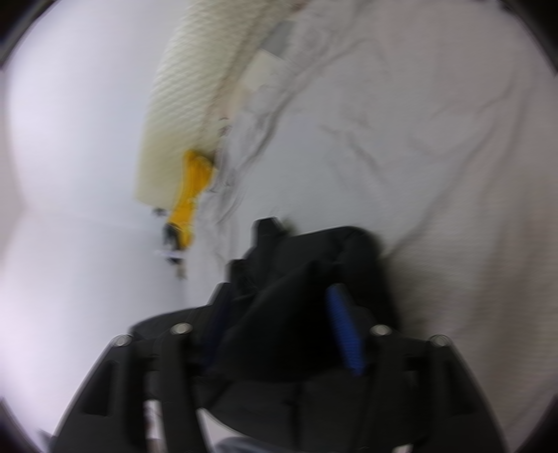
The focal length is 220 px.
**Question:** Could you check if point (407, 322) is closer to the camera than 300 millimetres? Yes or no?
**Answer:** yes

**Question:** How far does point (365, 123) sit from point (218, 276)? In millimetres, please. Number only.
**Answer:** 665

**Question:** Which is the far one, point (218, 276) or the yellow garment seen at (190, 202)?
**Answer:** yellow garment seen at (190, 202)

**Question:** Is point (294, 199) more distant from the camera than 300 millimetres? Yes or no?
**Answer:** yes

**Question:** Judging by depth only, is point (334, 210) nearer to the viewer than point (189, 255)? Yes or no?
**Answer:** yes

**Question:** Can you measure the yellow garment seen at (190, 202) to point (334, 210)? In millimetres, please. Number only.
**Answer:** 1148

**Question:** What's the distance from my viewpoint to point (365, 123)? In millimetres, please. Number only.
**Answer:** 292

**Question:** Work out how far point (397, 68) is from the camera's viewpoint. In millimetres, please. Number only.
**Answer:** 229

